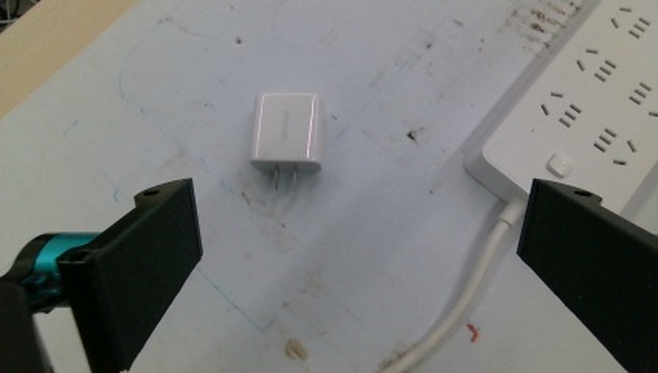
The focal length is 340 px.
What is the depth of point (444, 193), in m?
0.23
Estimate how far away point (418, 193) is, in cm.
23.4
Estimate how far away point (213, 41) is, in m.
0.27
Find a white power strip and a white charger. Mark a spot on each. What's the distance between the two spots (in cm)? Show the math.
White power strip: pixel (571, 135), depth ≈ 21.1 cm
White charger: pixel (286, 143), depth ≈ 22.3 cm
Gap in the image plane ≈ 18.1 cm
Depth gap = 22.3 - 21.1 = 1.2 cm
Total distance = sqrt(gap in the image plane^2 + depth gap^2) = sqrt(18.1^2 + 1.2^2) = 18.1 cm
